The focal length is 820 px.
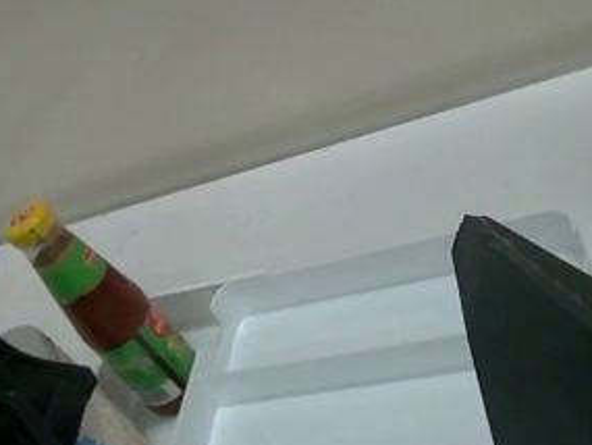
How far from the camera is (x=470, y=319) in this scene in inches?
5.70

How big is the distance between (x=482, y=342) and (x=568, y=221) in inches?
15.95

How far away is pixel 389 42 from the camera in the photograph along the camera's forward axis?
0.71m

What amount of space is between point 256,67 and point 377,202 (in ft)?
0.60

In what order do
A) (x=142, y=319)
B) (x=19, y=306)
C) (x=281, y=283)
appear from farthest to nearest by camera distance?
(x=19, y=306), (x=281, y=283), (x=142, y=319)

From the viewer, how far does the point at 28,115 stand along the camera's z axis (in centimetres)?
85.0

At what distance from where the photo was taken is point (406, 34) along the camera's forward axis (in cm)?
70.0

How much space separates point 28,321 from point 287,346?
0.32m

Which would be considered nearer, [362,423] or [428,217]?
[362,423]

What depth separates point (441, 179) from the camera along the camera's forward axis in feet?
2.14

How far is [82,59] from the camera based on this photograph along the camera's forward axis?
78.0cm

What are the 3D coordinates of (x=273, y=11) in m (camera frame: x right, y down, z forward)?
(-0.020, -0.186, 0.706)

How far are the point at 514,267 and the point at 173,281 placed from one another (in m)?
0.63

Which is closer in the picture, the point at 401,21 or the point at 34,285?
the point at 401,21

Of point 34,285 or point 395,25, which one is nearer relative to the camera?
point 395,25

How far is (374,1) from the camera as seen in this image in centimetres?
68.1

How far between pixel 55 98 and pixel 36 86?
0.075ft

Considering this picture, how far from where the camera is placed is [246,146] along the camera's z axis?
82.8 centimetres

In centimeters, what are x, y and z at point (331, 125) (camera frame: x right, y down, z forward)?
(3.3, -9.4, 78.8)

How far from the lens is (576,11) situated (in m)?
0.66

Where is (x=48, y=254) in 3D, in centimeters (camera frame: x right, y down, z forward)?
(-15.8, 2.0, 51.7)

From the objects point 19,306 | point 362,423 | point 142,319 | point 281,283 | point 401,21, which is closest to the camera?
point 362,423

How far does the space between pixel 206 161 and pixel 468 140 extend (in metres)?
0.30
